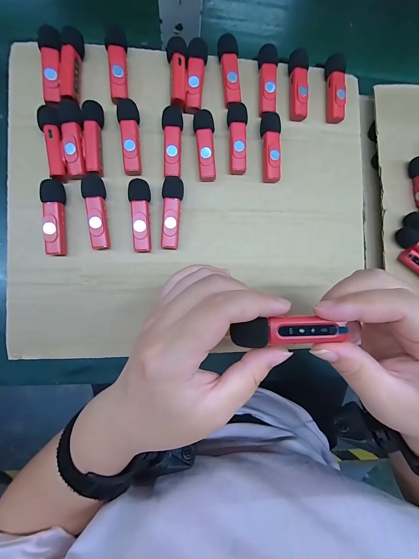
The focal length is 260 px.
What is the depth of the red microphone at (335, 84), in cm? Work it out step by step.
Edges: (335, 53), (335, 123)
Real span across the line of sight ≈ 7.3 cm
Span in the image = 123 - 53 = 70 px
Depth = focal length * real span / span in the image = 260 * 7.3 / 70 = 27.1 cm
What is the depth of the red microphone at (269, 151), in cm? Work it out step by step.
Edges: (270, 112), (270, 183)
Real span across the line of sight ≈ 7.0 cm
Span in the image = 183 - 112 = 71 px
Depth = focal length * real span / span in the image = 260 * 7.0 / 71 = 25.6 cm
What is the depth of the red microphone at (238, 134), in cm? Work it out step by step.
Edges: (237, 102), (237, 175)
Real span across the line of sight ≈ 7.0 cm
Span in the image = 175 - 102 = 73 px
Depth = focal length * real span / span in the image = 260 * 7.0 / 73 = 24.9 cm
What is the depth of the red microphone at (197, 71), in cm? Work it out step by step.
Edges: (197, 37), (193, 113)
Real span across the line of sight ≈ 7.2 cm
Span in the image = sqrt((197 - 193)^2 + (113 - 37)^2) = 76 px
Depth = focal length * real span / span in the image = 260 * 7.2 / 76 = 24.6 cm
